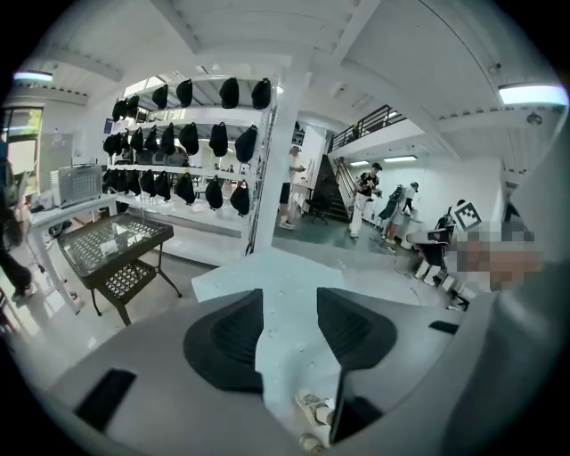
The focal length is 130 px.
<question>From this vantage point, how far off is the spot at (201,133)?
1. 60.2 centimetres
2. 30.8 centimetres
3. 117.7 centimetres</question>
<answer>3. 117.7 centimetres</answer>
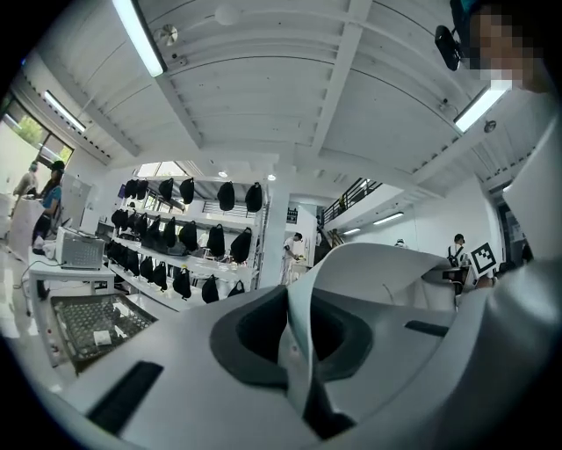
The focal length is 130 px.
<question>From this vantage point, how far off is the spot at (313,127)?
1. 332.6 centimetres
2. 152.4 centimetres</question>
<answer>2. 152.4 centimetres</answer>
